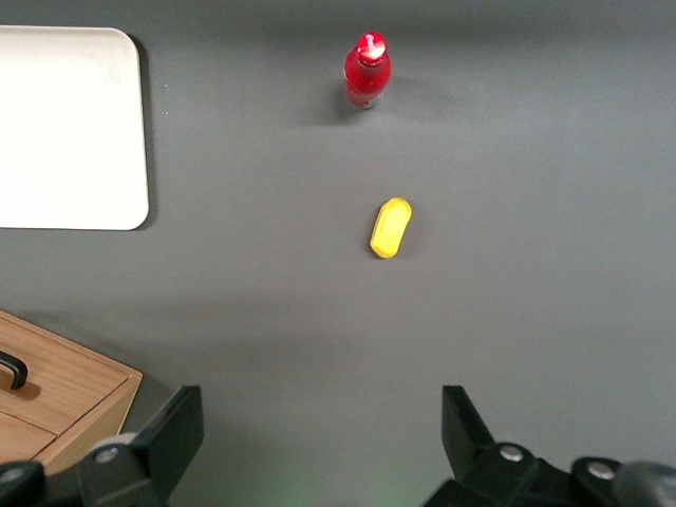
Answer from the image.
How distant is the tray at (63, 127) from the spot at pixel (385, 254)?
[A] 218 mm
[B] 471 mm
B

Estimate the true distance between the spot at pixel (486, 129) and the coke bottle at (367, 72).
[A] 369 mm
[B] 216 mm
B

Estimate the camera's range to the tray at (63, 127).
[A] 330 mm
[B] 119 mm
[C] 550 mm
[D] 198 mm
C

